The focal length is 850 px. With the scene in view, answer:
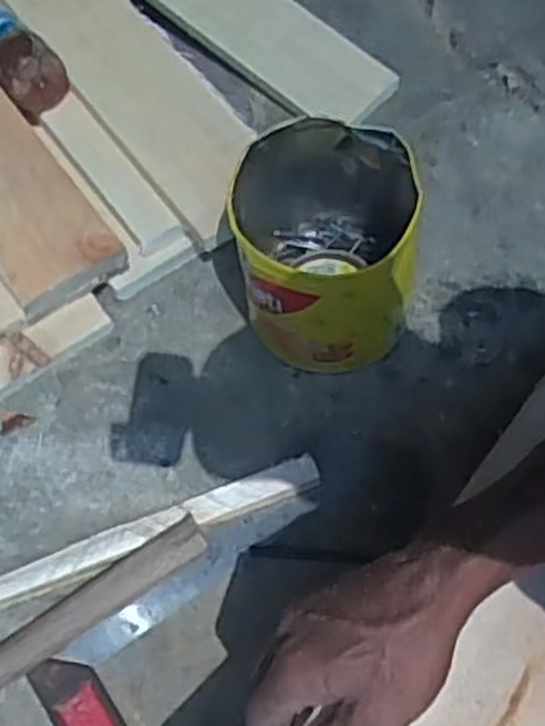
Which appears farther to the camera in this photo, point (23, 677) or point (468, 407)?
point (468, 407)

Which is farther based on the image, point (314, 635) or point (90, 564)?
point (90, 564)

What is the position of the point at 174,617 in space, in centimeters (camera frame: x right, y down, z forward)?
(-7.5, 19.5, 64.5)

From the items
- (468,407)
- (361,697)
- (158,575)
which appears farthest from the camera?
(468,407)

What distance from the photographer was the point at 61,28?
0.832 m

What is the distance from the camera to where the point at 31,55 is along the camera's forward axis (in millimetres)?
765

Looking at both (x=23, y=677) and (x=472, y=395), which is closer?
(x=23, y=677)

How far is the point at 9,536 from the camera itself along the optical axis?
682mm

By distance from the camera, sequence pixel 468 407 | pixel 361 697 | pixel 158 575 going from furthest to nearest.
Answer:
pixel 468 407
pixel 158 575
pixel 361 697

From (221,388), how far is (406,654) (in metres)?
0.383

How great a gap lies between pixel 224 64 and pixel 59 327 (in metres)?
0.324

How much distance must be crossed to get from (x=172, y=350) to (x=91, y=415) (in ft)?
0.297

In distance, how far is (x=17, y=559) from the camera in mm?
674

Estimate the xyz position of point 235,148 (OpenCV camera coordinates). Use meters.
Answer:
(-0.032, -0.194, 0.777)

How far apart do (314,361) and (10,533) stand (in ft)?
0.922

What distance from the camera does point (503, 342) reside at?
0.726m

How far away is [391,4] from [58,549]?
2.143 feet

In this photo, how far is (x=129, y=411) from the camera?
72.0 centimetres

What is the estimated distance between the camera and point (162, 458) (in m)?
0.703

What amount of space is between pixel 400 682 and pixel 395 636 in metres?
0.021

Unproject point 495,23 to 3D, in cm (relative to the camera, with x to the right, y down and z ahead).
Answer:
(23.1, -34.9, 87.3)

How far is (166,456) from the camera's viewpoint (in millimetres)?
704

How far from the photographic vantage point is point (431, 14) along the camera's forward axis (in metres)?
0.905
